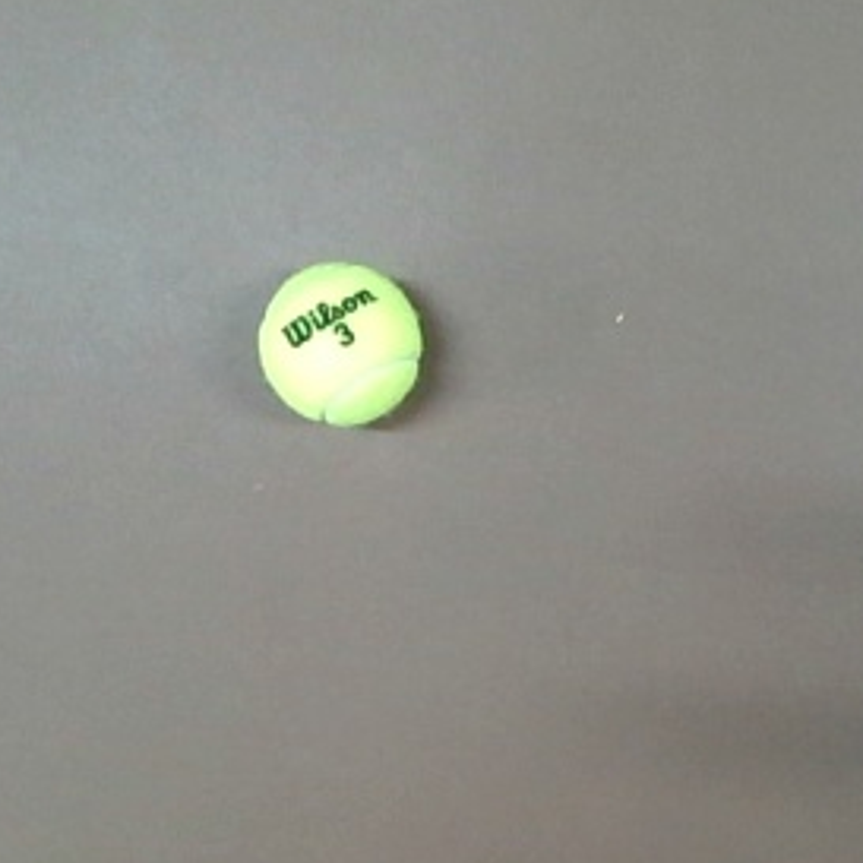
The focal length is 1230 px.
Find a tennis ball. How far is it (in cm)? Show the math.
Position in the image: (339, 327)
Edge pixels: (260, 344), (422, 344)
Size in the image = 422 - 260 = 162 px
Real size ≈ 6.7 cm
Depth = focal length × real size / size in the image = 1230 × 6.7 / 162 = 50.9 cm
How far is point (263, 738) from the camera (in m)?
0.599
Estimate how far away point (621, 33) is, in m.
0.532
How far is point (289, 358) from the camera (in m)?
0.508
